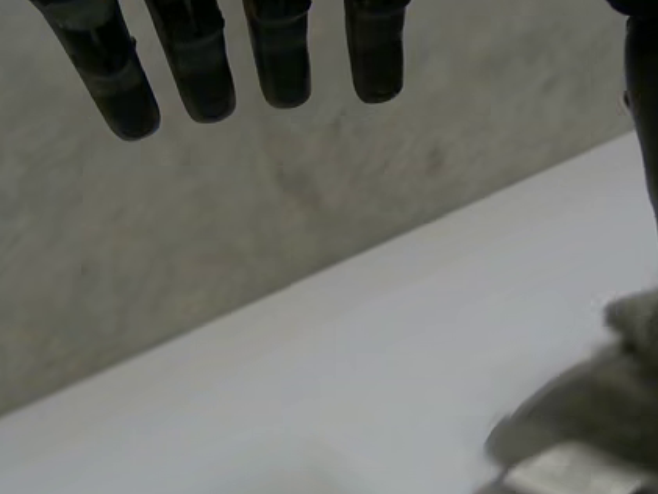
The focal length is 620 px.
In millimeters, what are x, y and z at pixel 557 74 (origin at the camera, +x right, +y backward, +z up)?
(312, -828, 236)

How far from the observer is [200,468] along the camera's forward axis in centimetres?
38.2

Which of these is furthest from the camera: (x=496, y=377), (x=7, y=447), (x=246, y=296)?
(x=246, y=296)

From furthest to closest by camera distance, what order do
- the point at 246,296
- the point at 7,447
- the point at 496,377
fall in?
the point at 246,296
the point at 7,447
the point at 496,377

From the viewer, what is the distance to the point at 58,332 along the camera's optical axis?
0.633m

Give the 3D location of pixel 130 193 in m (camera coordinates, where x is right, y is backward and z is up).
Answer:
(-0.197, -0.645, 0.053)

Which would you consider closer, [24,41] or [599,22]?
[24,41]

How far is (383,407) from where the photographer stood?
14.74 inches

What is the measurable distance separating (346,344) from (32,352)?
0.335 metres

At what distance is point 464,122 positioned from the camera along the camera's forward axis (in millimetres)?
782

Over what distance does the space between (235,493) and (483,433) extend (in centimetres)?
14.3

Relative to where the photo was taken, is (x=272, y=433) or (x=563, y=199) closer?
(x=272, y=433)

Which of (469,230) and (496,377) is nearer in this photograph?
(496,377)

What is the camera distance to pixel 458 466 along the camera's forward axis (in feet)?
0.966

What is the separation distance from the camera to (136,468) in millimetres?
413

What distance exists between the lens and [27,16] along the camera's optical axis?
597 millimetres

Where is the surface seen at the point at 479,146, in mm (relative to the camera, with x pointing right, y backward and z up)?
(196, -794, 131)

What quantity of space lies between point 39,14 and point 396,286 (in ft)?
1.336

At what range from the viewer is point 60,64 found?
0.611 meters

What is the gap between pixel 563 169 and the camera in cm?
81.6

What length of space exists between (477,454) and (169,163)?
1.539 feet

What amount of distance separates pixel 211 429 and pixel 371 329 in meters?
0.149

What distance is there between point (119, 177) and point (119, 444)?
286 millimetres
